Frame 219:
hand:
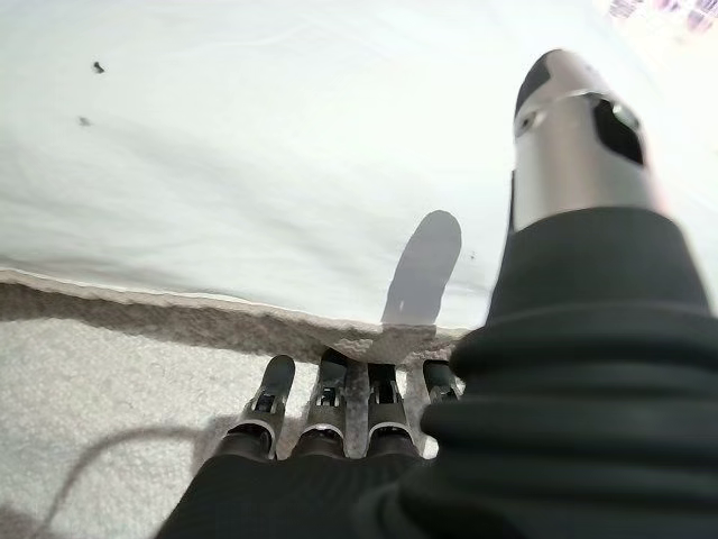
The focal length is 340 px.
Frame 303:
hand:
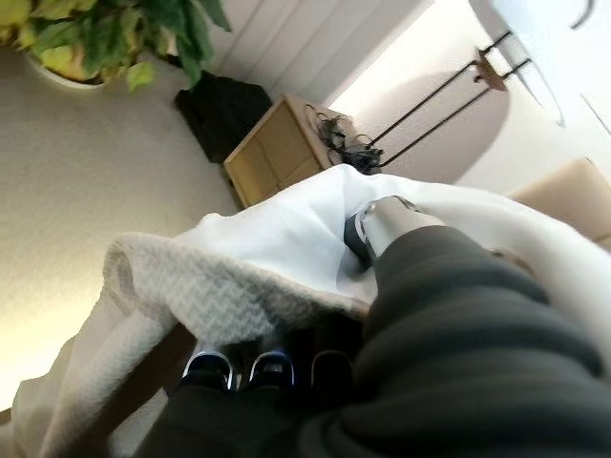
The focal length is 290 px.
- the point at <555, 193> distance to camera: 48 cm.
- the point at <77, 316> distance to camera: 51 cm.
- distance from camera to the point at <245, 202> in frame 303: 84 cm.
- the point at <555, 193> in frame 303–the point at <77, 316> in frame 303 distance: 83 cm.
